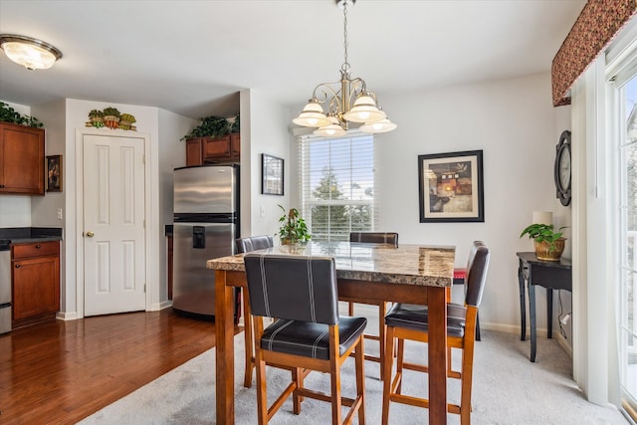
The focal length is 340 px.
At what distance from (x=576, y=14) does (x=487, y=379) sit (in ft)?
8.15

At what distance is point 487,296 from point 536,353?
69 centimetres

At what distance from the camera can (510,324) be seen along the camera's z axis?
3.28 m

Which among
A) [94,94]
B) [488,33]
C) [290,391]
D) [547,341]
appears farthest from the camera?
[94,94]

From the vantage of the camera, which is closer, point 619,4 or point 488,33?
point 619,4

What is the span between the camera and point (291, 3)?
2100 millimetres

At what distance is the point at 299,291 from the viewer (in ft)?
4.69

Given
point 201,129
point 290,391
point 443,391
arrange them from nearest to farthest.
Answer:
point 443,391 → point 290,391 → point 201,129

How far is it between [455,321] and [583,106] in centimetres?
162

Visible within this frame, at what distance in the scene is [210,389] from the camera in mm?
2254

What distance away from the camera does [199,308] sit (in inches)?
148

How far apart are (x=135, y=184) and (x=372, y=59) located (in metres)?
3.04

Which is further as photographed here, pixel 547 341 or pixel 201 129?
pixel 201 129

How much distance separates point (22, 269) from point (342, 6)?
3.98 metres

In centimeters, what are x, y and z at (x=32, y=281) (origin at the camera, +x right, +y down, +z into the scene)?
(-303, 73, 361)

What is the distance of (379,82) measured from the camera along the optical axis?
3.39 metres

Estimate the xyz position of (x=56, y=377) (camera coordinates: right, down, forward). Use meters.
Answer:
(-1.87, 1.18, 2.44)

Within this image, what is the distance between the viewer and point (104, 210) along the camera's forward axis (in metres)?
3.94

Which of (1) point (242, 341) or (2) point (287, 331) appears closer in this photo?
(2) point (287, 331)

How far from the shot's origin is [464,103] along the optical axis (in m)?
3.44

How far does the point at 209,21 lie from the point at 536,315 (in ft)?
12.1

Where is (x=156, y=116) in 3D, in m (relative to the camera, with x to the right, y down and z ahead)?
(-1.97, -1.17, 4.16)

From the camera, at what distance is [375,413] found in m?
1.97
